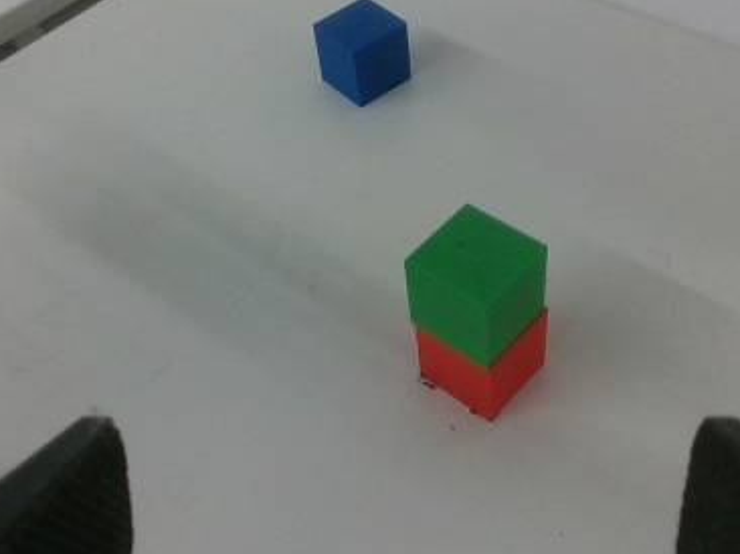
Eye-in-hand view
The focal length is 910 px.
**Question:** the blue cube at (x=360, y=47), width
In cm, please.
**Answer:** 7.4 cm.

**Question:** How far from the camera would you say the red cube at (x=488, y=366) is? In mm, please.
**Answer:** 455 mm.

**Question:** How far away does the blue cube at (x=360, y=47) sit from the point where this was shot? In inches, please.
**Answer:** 25.7 in.

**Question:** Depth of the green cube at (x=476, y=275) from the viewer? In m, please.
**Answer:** 0.431 m.

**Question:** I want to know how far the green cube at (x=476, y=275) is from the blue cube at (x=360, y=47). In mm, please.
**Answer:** 276 mm.

